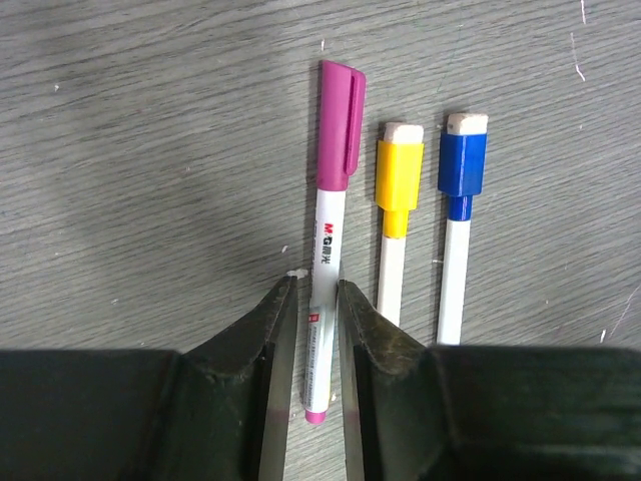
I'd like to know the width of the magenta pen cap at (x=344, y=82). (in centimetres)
1.4 cm

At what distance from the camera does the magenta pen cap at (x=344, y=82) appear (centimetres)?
12.3 cm

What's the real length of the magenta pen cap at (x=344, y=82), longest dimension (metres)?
0.040 m

